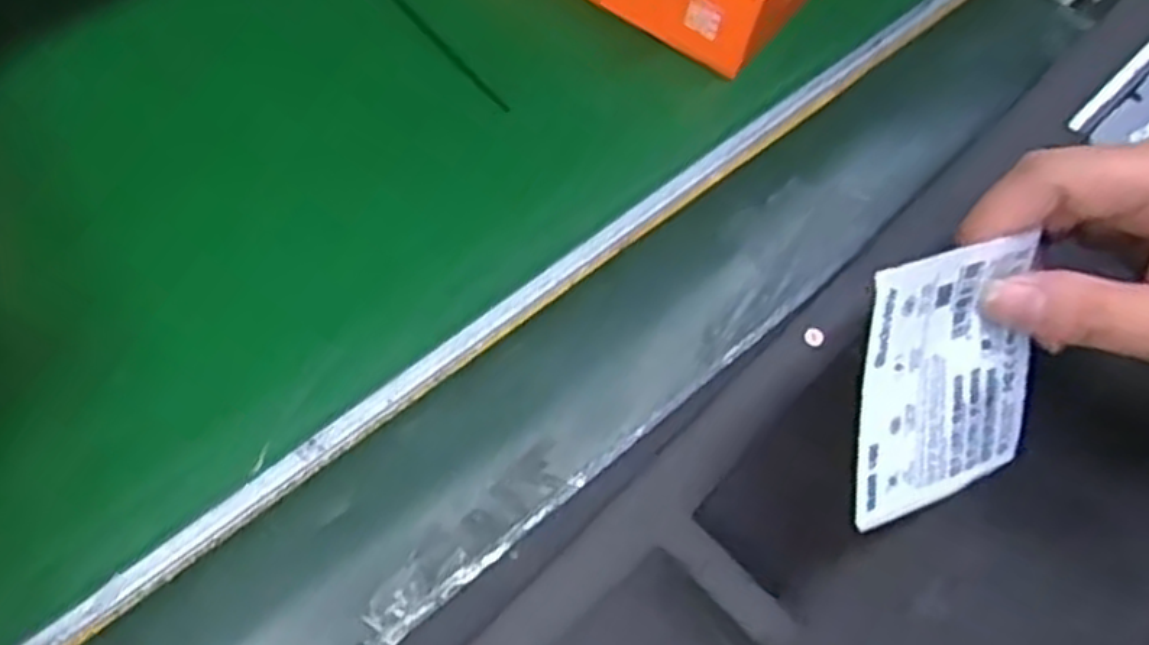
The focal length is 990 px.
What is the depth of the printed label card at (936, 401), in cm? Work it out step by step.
Endpoints: (1038, 234), (860, 532)
True size ~ 10.4 cm
Apparent size = sqrt((1038 - 860)**2 + (532 - 234)**2) = 347 px
Distance from the camera = focal length * true size / apparent size = 990 * 10.4 / 347 = 29.7 cm
